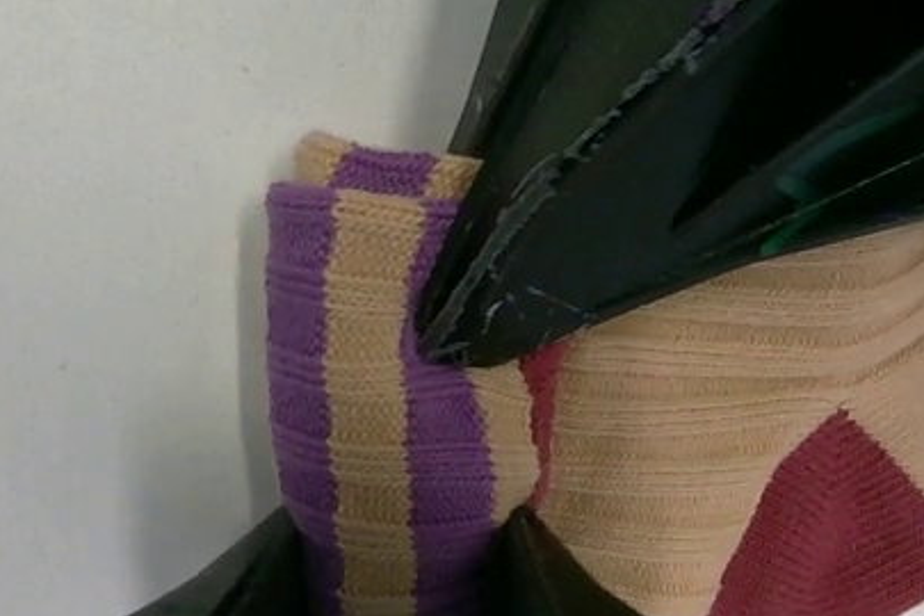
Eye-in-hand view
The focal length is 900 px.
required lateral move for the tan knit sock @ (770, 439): Right
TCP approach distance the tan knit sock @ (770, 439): 1.5 cm
